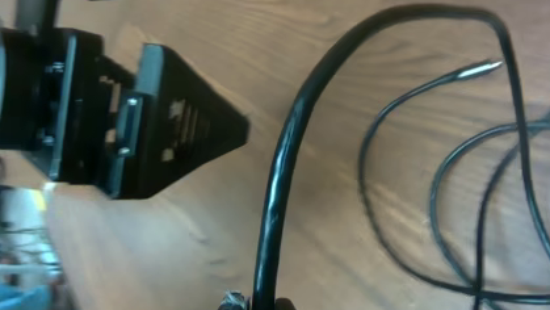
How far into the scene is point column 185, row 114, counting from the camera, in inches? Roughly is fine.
Somewhere near 8 in.
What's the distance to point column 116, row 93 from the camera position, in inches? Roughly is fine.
Somewhere near 8 in.
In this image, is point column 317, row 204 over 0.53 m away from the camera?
Nope
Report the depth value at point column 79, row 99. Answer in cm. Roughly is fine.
Looks like 17 cm.
